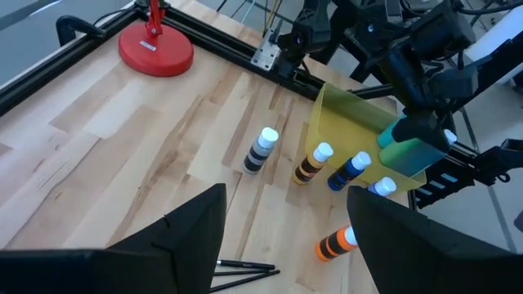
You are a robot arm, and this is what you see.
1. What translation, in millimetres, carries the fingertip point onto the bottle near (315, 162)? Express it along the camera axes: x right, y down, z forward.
(76, 2, 339)
